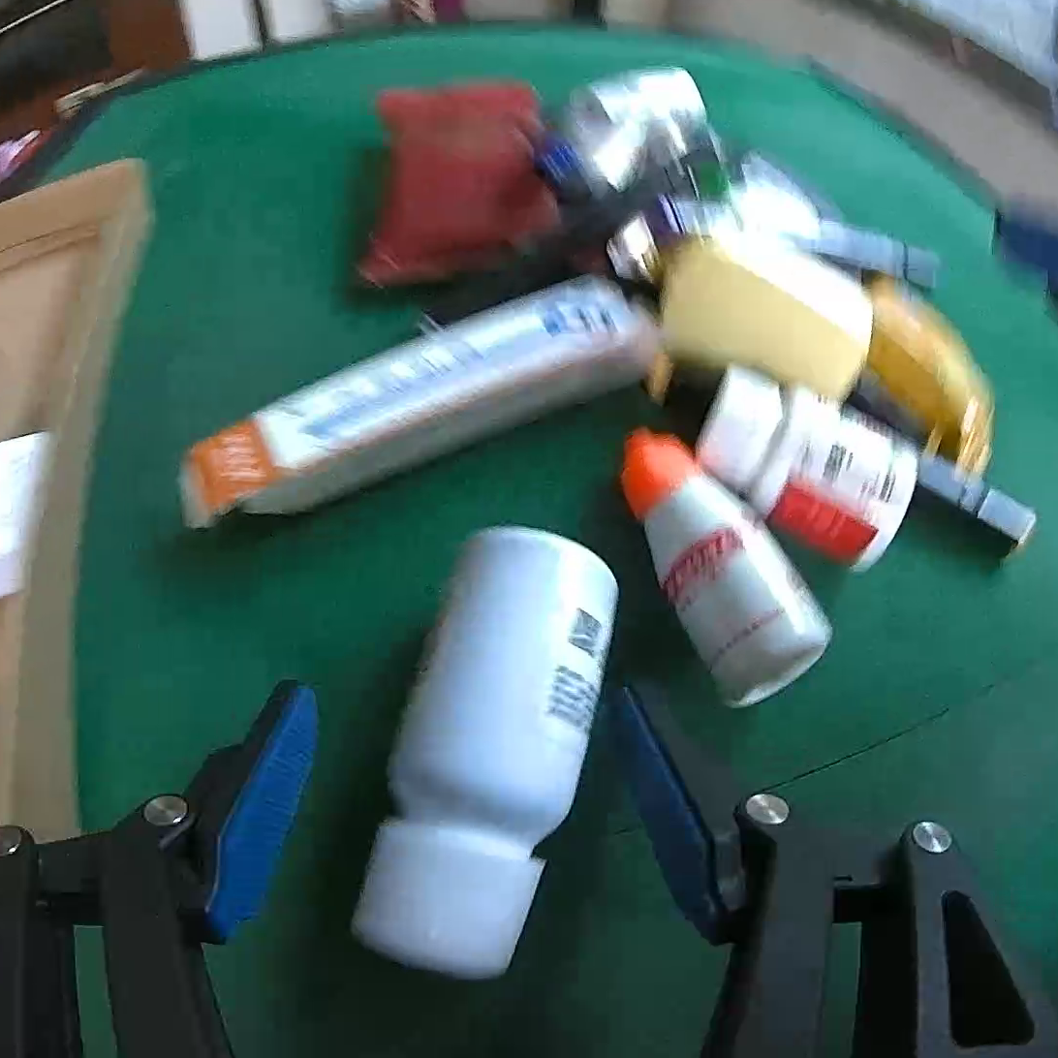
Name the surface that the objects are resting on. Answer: A green tabletop
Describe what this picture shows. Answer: A gripper with blue-padded fingers is positioned around a white bottle on a green table, with a blurry pile of other bottles, a long box, a red pouch and assorted items beyond it.
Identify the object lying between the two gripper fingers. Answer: It is a white plastic bottle with a white cap.
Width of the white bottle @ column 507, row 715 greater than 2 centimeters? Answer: yes
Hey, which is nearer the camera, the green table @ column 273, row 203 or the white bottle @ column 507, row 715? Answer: white bottle
